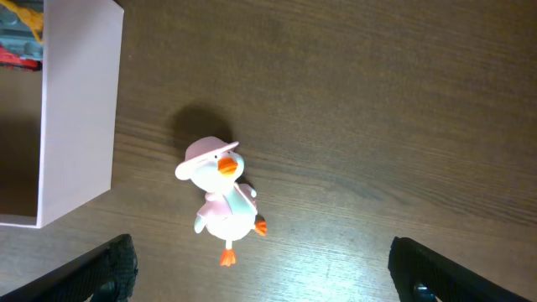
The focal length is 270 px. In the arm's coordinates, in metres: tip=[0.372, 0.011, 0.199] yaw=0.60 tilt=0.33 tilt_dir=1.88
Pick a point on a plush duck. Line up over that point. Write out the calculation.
Plush duck: pixel (211, 166)
Going straight down, the gripper lands at: (248, 161)
Offset right in the image ≈ -0.035 m
Offset up in the image ≈ 0.002 m
Image right, in the arm's axes = (cos(yaw), sin(yaw)) = (cos(0.60), sin(0.60)) = (0.825, 0.565)
Image up, in the arm's axes = (-sin(yaw), cos(yaw)) = (-0.565, 0.825)
Move = offset right * image right + offset up * image up = -0.035 * (0.825, 0.565) + 0.002 * (-0.565, 0.825) = (-0.030, -0.018) m
Goal = tip + move = (0.372, 0.011) + (-0.030, -0.018) = (0.342, -0.007) m
Length of the move = sqrt((-0.030)^2 + (-0.018)^2) = 0.035 m
Lined up before moving (within 0.02 m)? 0.035 >= 0.02, so no
